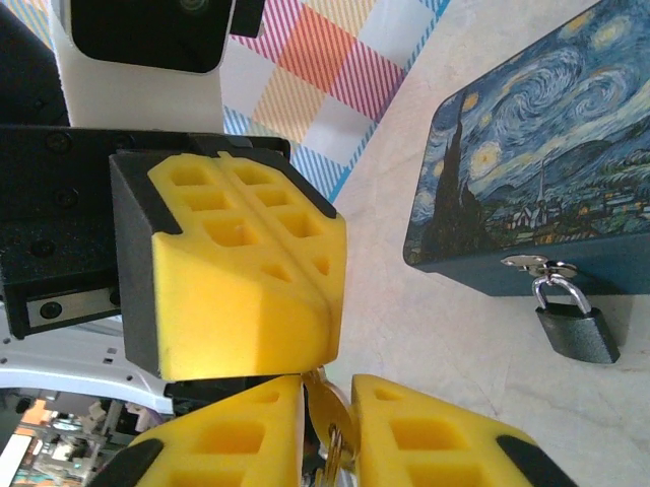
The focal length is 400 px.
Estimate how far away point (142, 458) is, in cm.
5.9
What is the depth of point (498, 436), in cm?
6.2
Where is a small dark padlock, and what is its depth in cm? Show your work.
Pixel: (576, 329)
Opposite edges: (546, 334), (597, 309)
Size in the image = √((597 − 546)² + (334 − 309)²) = 57 px
True size ≈ 3.0 cm
Depth = focal length × true size ÷ size in the image = 400 × 3.0 ÷ 57 = 21.1 cm
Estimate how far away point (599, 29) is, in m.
0.186
